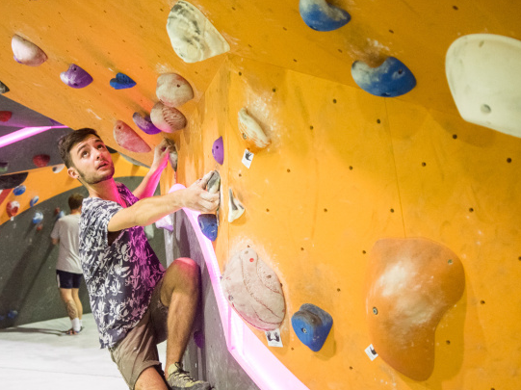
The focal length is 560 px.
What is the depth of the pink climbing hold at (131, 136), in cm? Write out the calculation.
Edges: (115, 121), (148, 152)
True size ≈ 18.9 cm
Size in pixels = sqrt((148 - 115)^2 + (152 - 121)^2) = 45 px
Depth = focal length * true size / size in pixels = 560 * 18.9 / 45 = 235.2 cm
